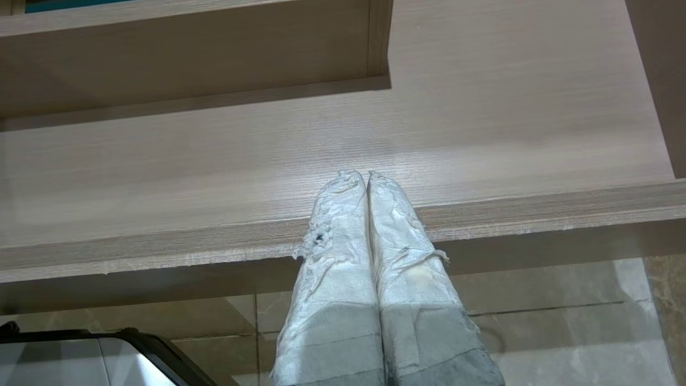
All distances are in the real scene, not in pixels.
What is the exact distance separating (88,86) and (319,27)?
0.216 metres

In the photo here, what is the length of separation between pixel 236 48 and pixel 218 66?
0.096 feet

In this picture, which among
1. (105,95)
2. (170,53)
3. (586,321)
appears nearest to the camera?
(170,53)

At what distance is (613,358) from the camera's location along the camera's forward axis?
549 mm

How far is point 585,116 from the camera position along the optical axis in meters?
0.385

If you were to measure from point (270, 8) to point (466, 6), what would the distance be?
20.8cm

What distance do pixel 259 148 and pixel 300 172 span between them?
4.6cm

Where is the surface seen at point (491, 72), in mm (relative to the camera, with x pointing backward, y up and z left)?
(-403, 110, -137)

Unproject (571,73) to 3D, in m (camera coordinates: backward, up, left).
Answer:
(-0.397, 0.108, -0.206)

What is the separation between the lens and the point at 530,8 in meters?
0.418

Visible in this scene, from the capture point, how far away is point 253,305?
1.960 ft

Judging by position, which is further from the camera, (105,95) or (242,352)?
(242,352)

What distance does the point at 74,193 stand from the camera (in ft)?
1.284

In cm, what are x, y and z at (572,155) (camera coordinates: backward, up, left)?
(-37.7, 3.2, -19.8)

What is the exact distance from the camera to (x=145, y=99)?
0.407 m

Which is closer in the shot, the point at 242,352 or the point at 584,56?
the point at 584,56

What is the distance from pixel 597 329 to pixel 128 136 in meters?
0.609

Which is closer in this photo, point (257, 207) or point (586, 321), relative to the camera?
point (257, 207)

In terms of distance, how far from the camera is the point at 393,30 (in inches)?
16.61

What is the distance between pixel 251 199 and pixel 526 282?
0.410 metres

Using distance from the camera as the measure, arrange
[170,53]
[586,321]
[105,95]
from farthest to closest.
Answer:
[586,321] > [105,95] > [170,53]

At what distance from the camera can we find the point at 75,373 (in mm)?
359

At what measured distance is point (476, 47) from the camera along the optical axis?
16.17 inches
